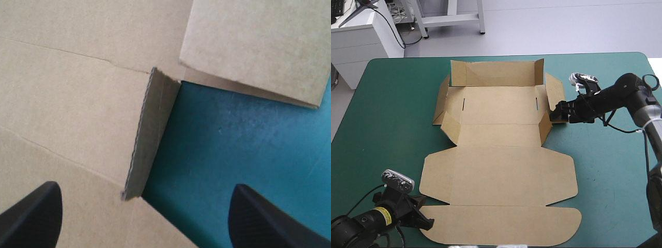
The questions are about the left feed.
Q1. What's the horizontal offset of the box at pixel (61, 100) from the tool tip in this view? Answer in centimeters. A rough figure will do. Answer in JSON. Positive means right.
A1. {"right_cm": -9}

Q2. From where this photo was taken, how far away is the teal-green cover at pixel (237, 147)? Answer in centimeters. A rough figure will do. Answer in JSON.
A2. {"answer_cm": 22}

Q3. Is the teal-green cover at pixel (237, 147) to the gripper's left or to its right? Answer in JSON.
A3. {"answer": "right"}

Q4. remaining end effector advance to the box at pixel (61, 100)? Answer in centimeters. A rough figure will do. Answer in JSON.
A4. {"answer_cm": 19}

